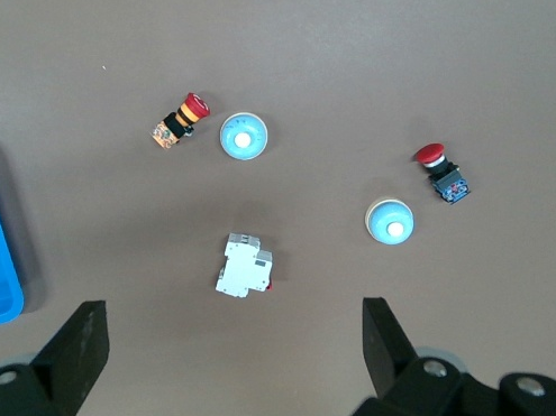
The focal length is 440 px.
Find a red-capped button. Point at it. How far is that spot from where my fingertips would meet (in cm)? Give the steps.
Where the fingertips would meet: pixel (234, 307), depth ≈ 16.4 cm
Red-capped button: pixel (431, 153), depth ≈ 56.3 cm
Forward = object depth − fingertip depth = 56.3 − 16.4 = 39.9 cm
Right of the fingertips ≈ 23.0 cm
Down from the fingertips ≈ -5.5 cm
Straight-line distance = √(forward² + right² + down²) = √(39.9² + 23.0² + (-5.5)²) = 46.4 cm
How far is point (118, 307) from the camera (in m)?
0.64
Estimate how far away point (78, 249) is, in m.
0.62
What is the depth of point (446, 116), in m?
0.58
